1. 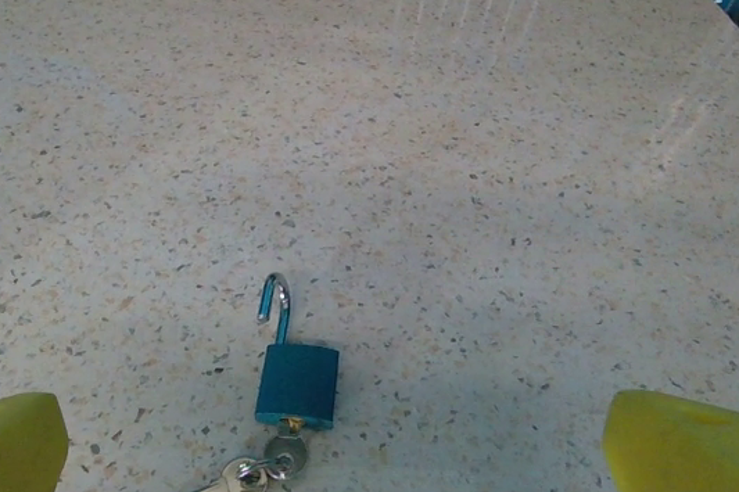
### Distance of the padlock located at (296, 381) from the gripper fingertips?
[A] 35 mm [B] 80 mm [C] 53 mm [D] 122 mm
B

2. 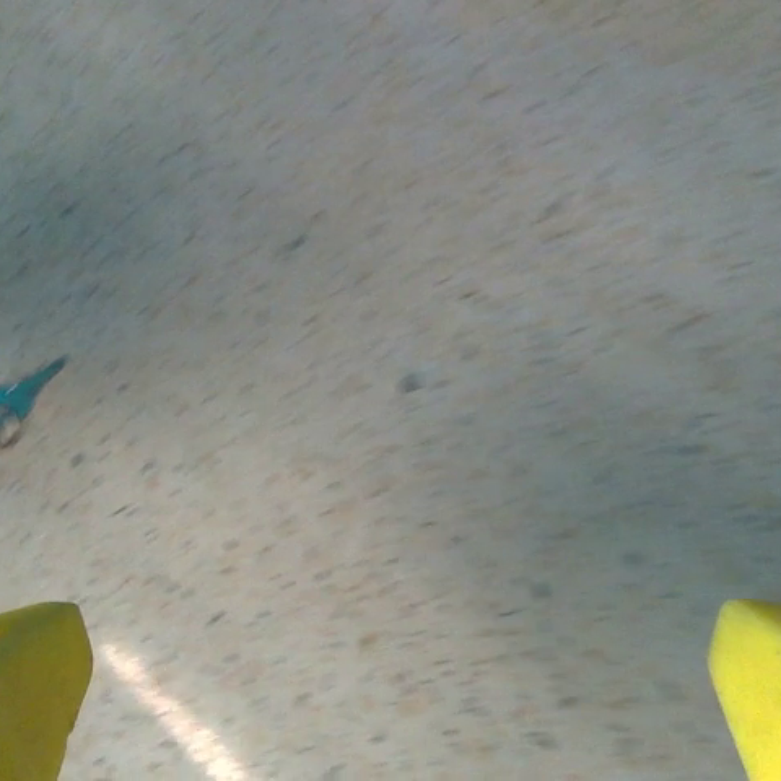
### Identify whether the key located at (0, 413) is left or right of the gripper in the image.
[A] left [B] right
A

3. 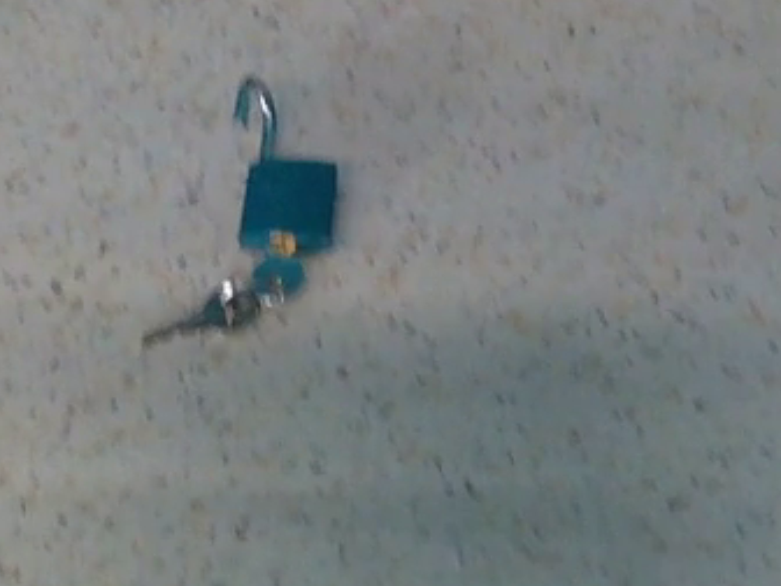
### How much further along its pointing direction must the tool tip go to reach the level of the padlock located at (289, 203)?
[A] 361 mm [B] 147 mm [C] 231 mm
B

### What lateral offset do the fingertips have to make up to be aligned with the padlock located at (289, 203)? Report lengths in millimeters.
11 mm left

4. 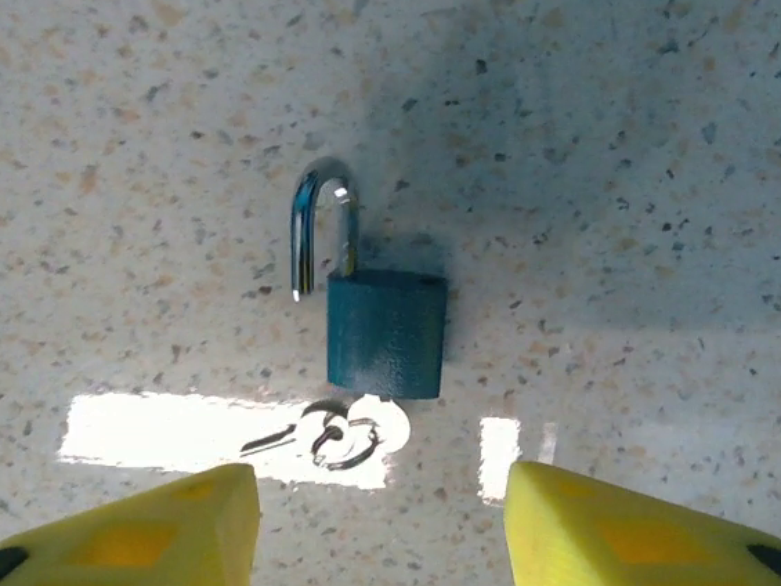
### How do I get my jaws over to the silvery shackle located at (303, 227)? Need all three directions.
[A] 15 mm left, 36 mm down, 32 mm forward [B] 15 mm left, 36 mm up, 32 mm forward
B

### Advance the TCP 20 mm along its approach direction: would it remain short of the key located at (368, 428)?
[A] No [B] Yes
B

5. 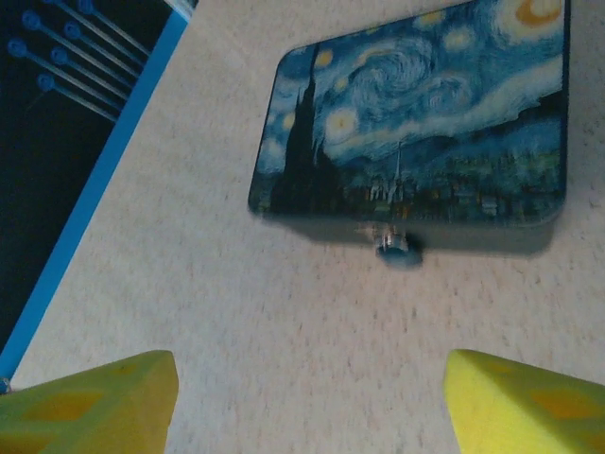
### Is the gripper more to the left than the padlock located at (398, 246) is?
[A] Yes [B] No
A

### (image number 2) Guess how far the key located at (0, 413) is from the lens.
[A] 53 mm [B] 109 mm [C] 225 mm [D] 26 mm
C

